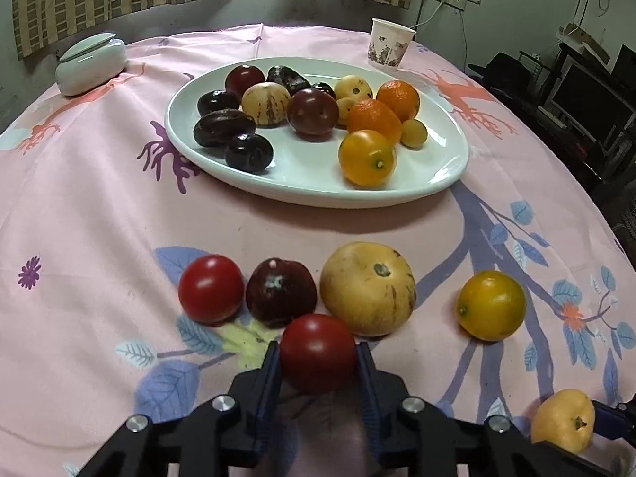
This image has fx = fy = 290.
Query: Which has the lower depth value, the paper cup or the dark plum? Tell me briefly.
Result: The dark plum, I think.
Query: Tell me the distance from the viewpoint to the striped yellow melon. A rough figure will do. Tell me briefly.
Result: 120 millimetres.
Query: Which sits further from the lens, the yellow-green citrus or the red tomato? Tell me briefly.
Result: Looks like the yellow-green citrus.
